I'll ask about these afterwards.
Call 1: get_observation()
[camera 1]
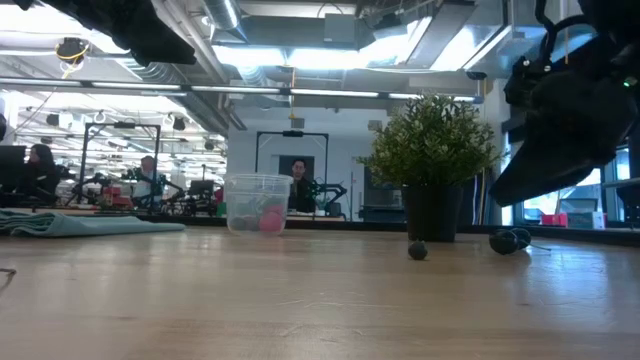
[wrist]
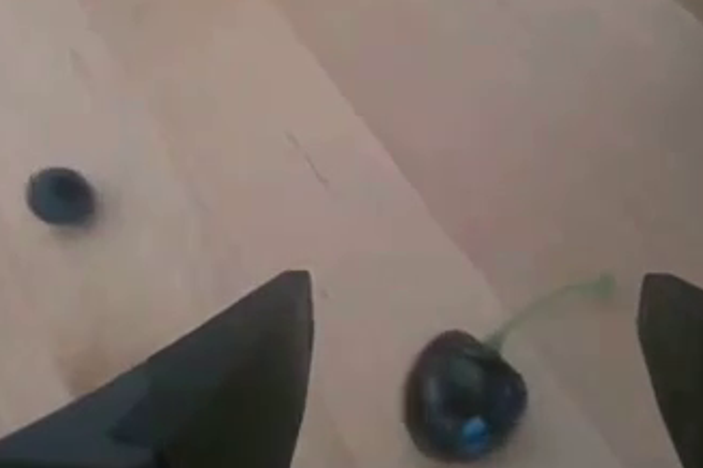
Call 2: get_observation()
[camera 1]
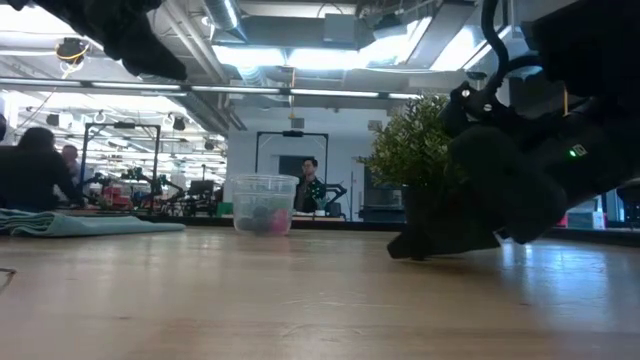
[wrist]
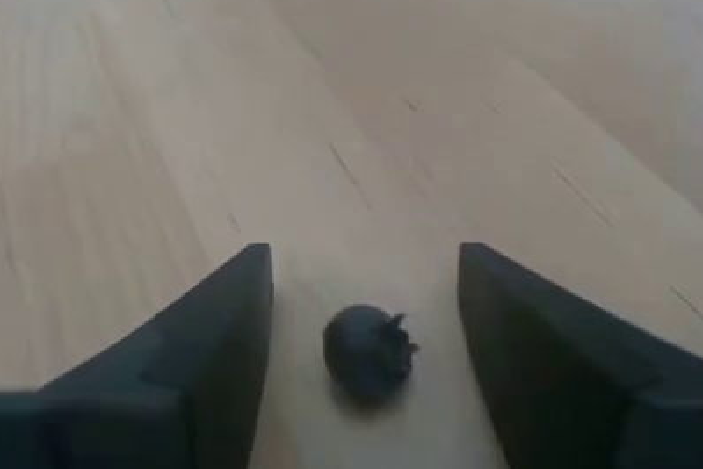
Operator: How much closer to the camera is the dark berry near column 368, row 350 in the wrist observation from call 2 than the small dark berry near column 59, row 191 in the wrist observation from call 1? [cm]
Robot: 9.6 cm
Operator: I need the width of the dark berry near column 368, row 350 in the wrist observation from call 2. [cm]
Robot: about 1.5 cm
